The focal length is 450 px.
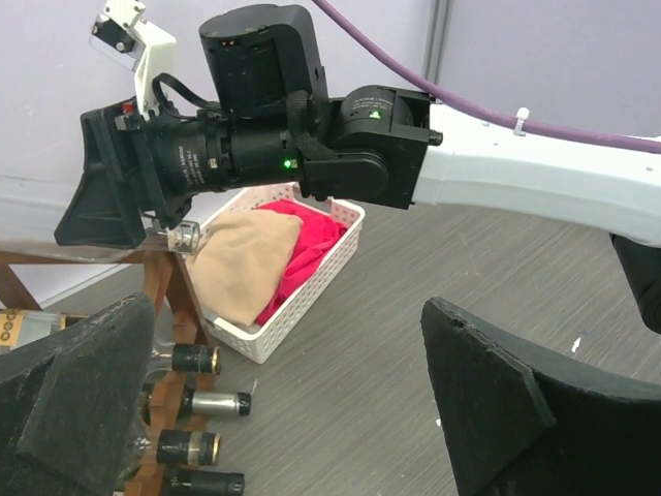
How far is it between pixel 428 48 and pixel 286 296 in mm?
676

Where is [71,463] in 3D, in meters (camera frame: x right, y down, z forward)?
(-0.055, 0.046, 0.090)

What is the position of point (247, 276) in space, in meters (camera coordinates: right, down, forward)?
(-0.117, 0.040, 0.615)

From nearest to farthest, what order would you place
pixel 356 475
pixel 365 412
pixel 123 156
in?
pixel 123 156, pixel 356 475, pixel 365 412

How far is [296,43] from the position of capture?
0.263m

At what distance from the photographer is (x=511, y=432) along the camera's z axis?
9.1 cm

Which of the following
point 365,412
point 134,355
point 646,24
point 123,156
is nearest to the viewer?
point 134,355

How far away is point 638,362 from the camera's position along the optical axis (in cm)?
62.5

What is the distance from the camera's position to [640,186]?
0.944 ft

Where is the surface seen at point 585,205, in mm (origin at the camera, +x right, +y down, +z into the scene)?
(165, -28, 304)

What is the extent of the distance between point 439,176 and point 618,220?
12.0 cm

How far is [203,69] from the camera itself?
682 mm

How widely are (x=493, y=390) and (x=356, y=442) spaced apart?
49.5 cm

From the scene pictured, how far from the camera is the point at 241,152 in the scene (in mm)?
310

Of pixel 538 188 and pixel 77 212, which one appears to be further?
pixel 77 212

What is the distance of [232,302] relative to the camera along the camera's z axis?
1.981 ft

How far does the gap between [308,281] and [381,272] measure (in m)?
0.158

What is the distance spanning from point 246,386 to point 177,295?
0.186m

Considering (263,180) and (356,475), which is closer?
(263,180)

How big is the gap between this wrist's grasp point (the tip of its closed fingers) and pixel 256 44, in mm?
180

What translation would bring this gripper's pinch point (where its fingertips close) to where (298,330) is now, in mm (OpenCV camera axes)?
(-33, 103, 513)

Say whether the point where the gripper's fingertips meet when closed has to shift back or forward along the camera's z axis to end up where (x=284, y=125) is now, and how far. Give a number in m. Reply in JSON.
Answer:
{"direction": "forward", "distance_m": 0.158}

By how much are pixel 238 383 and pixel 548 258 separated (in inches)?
21.09

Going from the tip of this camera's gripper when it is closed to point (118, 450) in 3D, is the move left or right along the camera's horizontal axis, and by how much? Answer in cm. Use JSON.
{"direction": "left", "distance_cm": 4.2}

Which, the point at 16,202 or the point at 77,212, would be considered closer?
the point at 77,212

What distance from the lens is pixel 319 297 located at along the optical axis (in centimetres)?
70.2

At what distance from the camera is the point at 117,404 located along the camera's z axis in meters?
0.114
